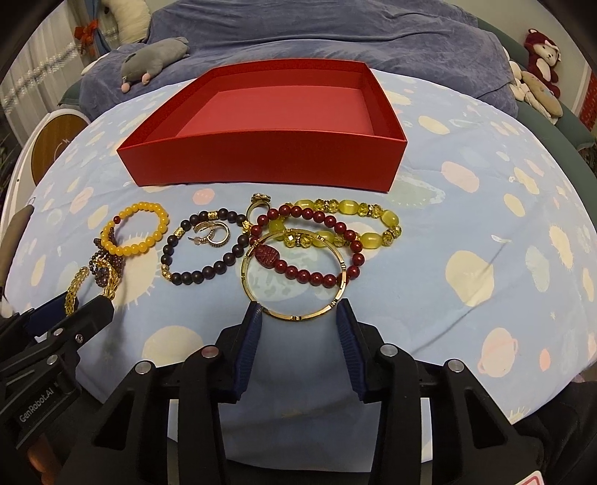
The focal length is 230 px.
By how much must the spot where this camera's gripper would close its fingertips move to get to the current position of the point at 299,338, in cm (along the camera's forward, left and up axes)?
(-1.1, 0.1, -1.1)

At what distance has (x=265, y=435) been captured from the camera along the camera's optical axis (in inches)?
3.54

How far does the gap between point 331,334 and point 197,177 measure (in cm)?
16.1

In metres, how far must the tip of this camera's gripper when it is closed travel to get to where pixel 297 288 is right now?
0.02

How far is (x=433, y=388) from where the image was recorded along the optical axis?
6.1 cm

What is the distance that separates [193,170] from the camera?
0.558 ft

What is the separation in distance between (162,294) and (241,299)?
5.8 centimetres

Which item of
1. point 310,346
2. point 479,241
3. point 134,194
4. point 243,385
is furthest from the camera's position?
point 134,194

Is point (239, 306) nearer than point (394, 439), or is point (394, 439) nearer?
point (394, 439)

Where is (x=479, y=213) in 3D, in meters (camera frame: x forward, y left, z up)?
(0.160, -0.161, 0.034)

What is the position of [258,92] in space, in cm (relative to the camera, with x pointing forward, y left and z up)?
(28.8, 6.3, 24.0)

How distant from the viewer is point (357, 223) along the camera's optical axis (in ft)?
0.51

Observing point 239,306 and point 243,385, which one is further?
point 239,306

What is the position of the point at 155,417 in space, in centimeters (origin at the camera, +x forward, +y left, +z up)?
(4.9, 4.7, -5.4)

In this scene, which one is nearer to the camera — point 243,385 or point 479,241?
point 243,385

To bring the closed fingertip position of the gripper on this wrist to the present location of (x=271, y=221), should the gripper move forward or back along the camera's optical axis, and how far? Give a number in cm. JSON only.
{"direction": "forward", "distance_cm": 2.4}

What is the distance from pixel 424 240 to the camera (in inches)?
5.80

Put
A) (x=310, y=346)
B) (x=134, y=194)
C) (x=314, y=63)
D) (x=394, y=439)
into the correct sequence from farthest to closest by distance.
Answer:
(x=314, y=63) > (x=134, y=194) > (x=310, y=346) > (x=394, y=439)

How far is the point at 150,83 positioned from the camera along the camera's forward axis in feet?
2.22

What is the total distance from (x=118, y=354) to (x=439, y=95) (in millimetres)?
586

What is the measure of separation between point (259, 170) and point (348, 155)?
67mm

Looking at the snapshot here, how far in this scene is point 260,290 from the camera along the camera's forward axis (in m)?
0.13

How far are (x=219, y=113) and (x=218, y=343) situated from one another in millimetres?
290

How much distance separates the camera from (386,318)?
121 millimetres

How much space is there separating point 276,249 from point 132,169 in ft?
0.54

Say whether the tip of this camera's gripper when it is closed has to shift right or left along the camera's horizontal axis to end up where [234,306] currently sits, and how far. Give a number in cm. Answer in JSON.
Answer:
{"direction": "left", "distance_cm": 4.0}

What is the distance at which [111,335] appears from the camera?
0.12 metres
